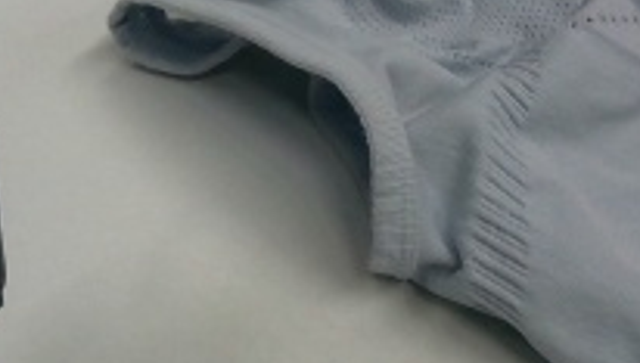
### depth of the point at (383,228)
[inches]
8.3 in

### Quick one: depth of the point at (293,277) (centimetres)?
22.3 cm

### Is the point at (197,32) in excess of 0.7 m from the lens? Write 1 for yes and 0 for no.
0

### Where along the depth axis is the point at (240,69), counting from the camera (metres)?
0.291 m

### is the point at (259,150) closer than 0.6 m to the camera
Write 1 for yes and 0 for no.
1

